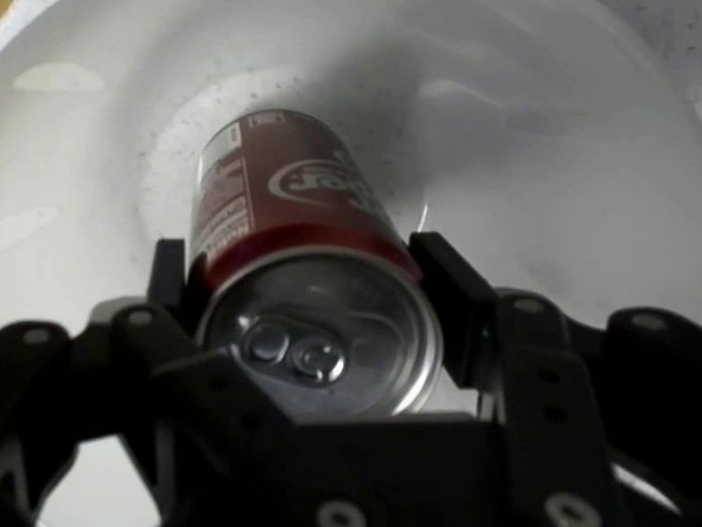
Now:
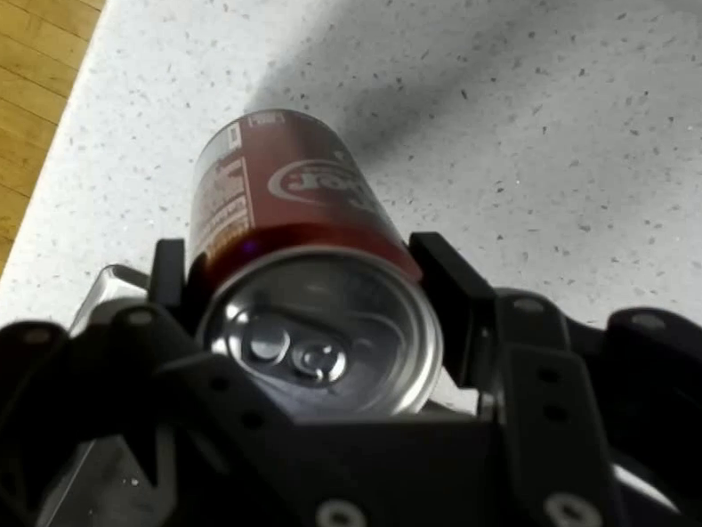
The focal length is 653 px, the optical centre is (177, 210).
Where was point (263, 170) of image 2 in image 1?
moved
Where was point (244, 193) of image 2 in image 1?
moved
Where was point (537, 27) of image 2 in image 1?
hidden
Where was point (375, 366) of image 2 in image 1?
moved
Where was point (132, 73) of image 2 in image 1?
out of view
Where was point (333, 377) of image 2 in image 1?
moved
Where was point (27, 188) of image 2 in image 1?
out of view
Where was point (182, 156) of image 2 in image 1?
out of view
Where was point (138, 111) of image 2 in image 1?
out of view
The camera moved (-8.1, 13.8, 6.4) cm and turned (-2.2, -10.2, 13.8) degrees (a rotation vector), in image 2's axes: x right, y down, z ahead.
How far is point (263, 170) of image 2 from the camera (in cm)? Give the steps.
Same point in image 1: it moved, so can't triangulate
Depth by eye ≈ 16.6 cm
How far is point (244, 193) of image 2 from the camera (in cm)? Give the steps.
Same point in image 1: it moved, so can't triangulate
Depth by eye ≈ 16.1 cm
